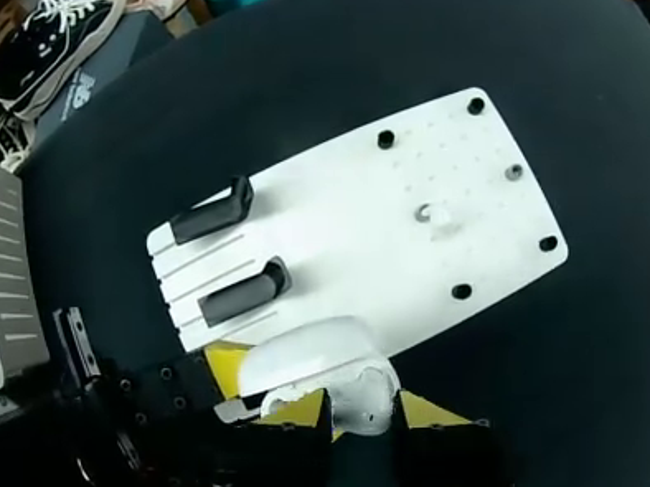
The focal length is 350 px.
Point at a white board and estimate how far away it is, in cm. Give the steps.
Pixel: (335, 208)
Edges: (309, 151), (400, 351)
Span in pixels = √((400 - 309)² + (351 - 151)²) = 220 px
True span ≈ 15.8 cm
Depth = focal length × true span / span in pixels = 350 × 15.8 / 220 = 25.1 cm
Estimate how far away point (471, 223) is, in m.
0.243
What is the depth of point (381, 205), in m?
0.242
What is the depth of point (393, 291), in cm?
23.8
